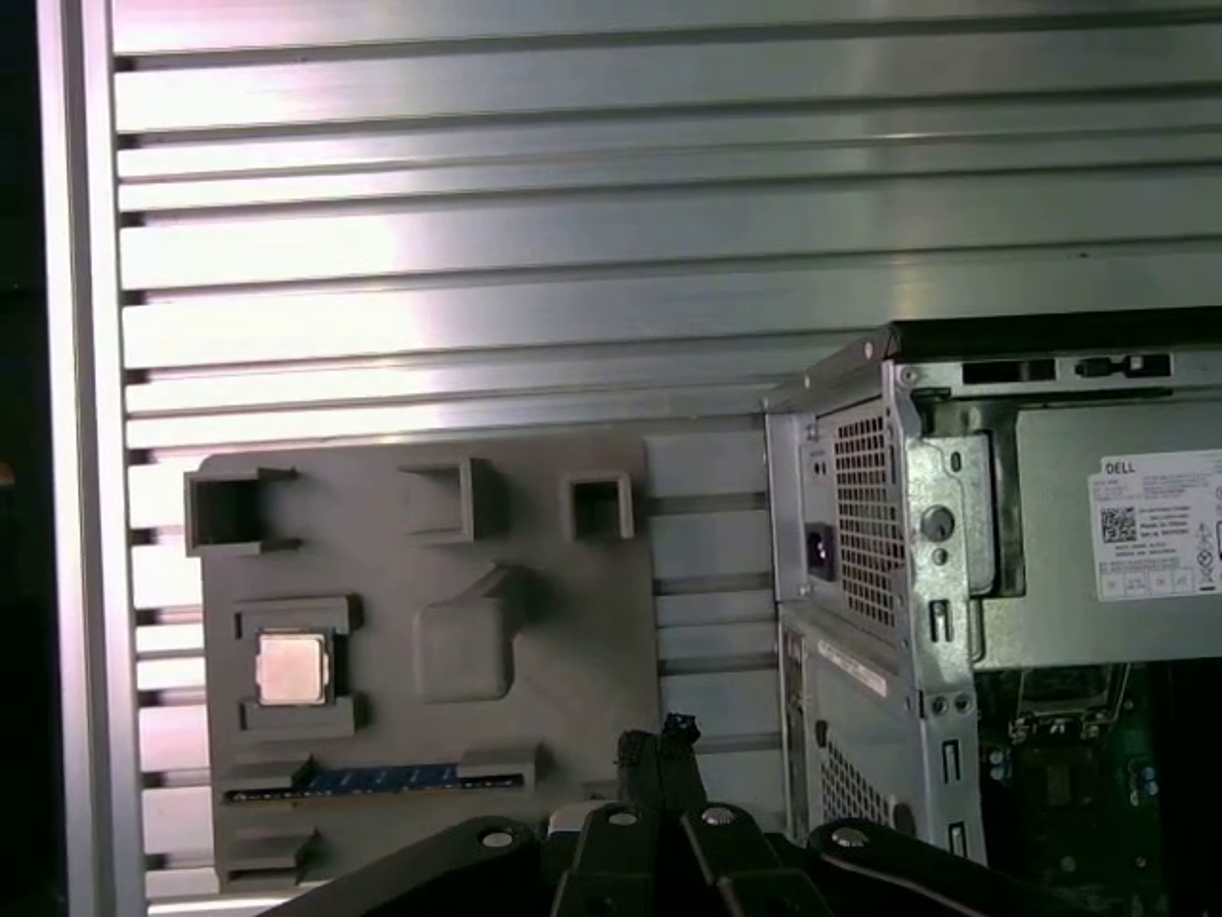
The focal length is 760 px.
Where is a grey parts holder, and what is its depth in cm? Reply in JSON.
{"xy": [482, 654], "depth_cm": 23.0}
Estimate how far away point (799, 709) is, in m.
0.336
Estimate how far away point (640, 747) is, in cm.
15.4
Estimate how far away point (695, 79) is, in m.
0.385
